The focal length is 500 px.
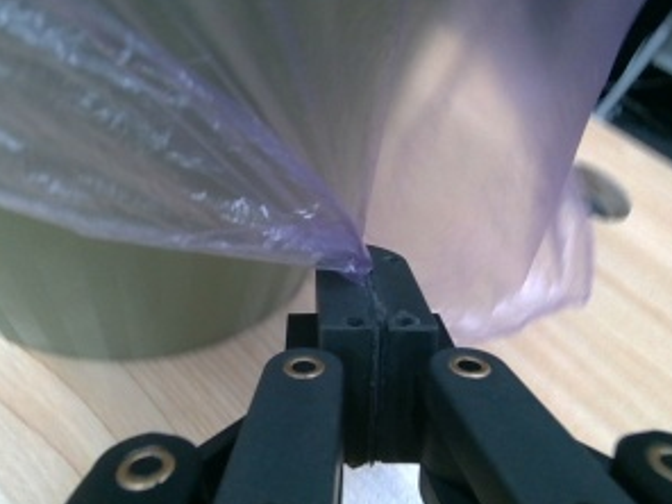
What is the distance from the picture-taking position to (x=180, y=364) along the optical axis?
6.54 inches

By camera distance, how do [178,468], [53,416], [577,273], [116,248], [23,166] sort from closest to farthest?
1. [178,468]
2. [23,166]
3. [116,248]
4. [53,416]
5. [577,273]

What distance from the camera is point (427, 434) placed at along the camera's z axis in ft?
0.25

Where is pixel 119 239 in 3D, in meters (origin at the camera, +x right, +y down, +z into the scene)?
(-0.041, -0.002, 0.092)

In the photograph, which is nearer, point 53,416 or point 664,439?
point 664,439

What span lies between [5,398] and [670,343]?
26.6 cm

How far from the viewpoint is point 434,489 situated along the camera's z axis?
0.07 metres

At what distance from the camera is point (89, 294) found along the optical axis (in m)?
0.13

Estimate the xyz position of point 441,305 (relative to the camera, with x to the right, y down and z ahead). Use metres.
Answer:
(0.044, 0.022, 0.211)

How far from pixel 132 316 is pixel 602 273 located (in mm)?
220

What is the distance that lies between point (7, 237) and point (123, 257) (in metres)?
0.03

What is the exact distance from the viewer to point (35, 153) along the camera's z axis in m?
0.08

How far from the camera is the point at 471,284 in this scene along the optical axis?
220 mm

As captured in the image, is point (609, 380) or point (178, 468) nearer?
point (178, 468)

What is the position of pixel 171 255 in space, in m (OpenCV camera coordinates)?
(-0.042, 0.001, 0.124)

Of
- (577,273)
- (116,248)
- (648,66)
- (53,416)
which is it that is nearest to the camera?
(116,248)

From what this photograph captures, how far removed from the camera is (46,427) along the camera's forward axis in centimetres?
14.3

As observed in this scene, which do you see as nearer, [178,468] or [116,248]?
[178,468]

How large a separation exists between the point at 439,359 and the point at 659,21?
1.87 meters

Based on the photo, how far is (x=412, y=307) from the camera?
87 millimetres

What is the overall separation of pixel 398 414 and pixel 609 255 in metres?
0.22

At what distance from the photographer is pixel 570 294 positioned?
9.25 inches
